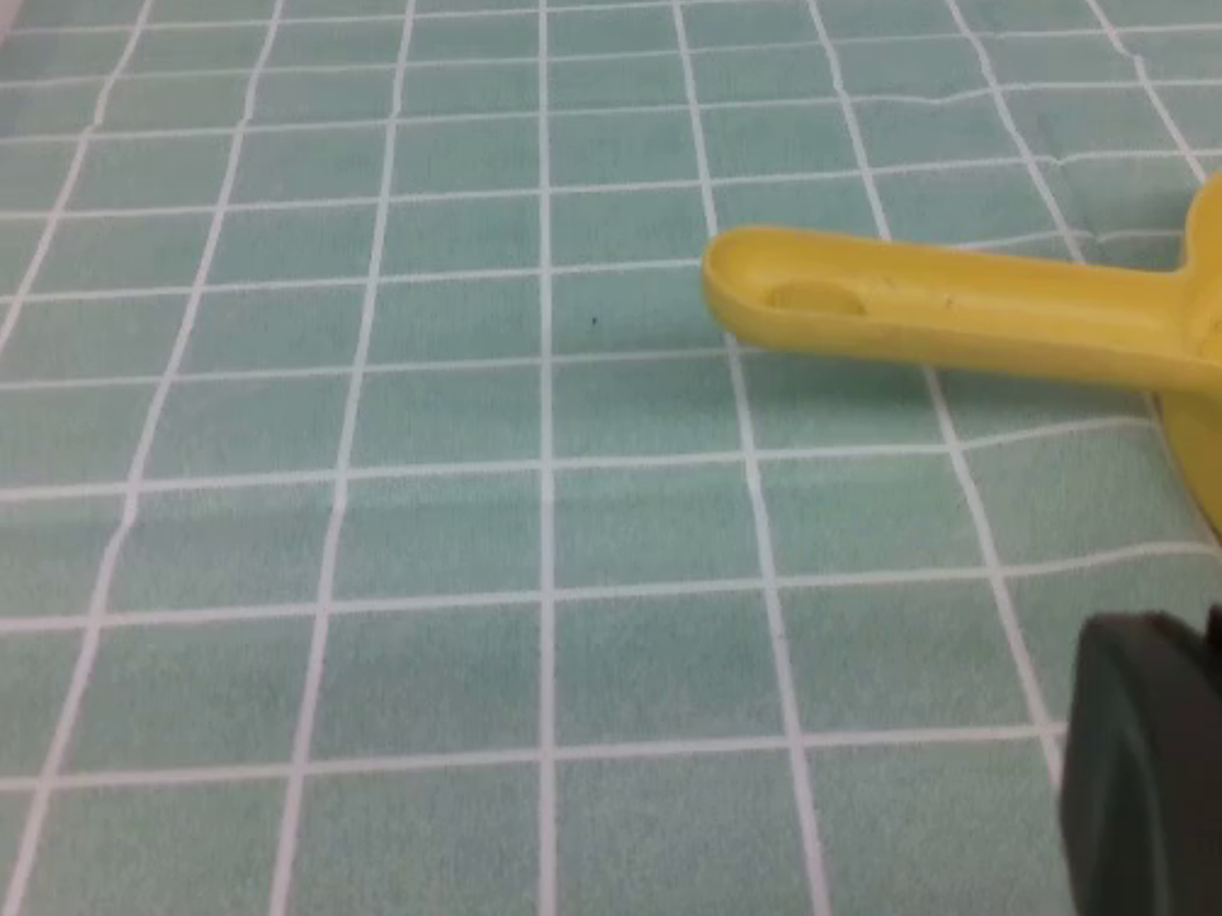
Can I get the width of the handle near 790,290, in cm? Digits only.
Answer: 2.4
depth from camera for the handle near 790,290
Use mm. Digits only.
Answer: 304
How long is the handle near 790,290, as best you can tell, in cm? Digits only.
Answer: 10.5
